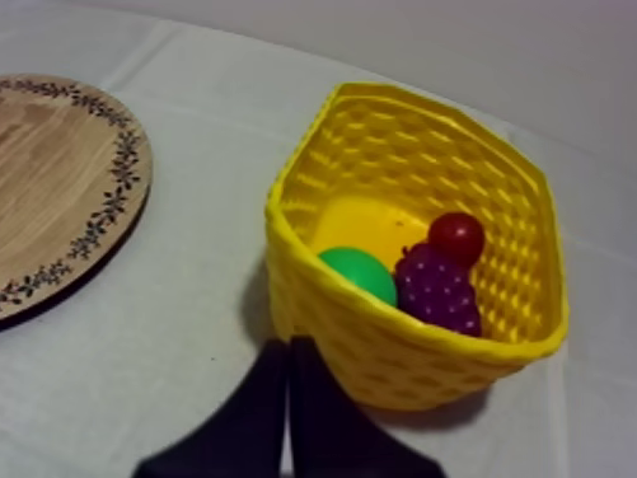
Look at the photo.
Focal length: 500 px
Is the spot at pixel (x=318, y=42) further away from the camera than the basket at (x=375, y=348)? Yep.
